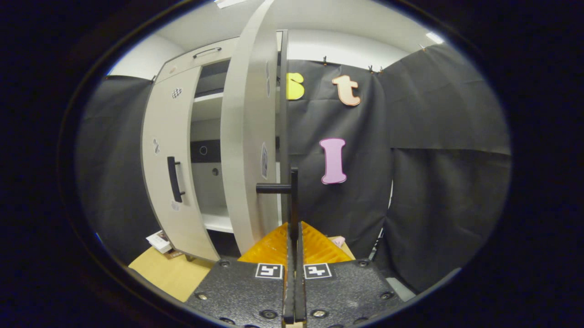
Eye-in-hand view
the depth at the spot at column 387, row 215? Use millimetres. About 248 millimetres from the camera.
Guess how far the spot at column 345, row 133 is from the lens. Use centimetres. Maybe 23.4 centimetres.
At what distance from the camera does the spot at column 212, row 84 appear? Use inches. Around 5.1 inches.
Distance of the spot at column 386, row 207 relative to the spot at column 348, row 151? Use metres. The distance is about 0.160 metres.
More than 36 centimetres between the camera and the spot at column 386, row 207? no
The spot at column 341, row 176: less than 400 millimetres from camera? yes
